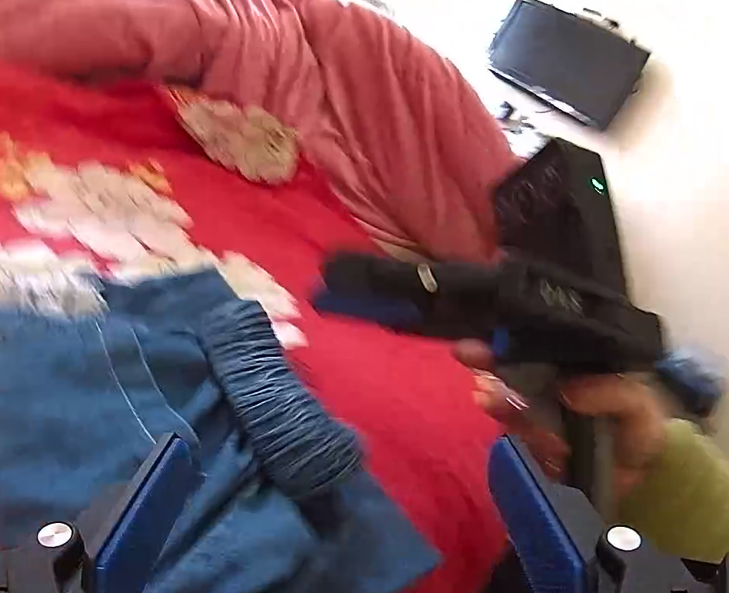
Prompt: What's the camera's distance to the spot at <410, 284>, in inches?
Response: The camera is 6.8 in from the spot at <410, 284>.

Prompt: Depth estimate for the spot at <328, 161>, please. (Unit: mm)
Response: It's 688 mm away.

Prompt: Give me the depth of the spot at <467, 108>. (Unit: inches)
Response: I'd say 24.9 in.

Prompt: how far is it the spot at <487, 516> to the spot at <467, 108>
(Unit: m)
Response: That's roughly 0.547 m.

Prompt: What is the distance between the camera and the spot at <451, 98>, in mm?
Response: I'd say 633 mm.

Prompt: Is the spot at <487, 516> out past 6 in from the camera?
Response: yes

